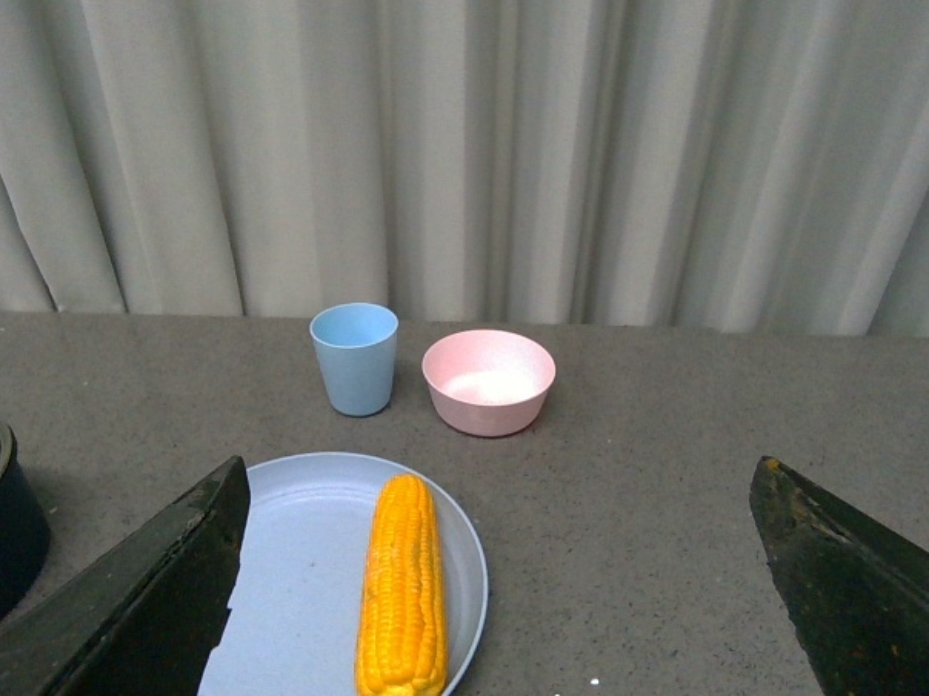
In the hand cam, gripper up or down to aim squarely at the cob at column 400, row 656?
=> Down
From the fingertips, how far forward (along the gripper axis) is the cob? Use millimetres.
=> Roughly 107 millimetres
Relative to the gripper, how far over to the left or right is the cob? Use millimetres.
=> Left by 27 millimetres
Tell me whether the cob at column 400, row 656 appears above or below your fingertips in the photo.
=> Below
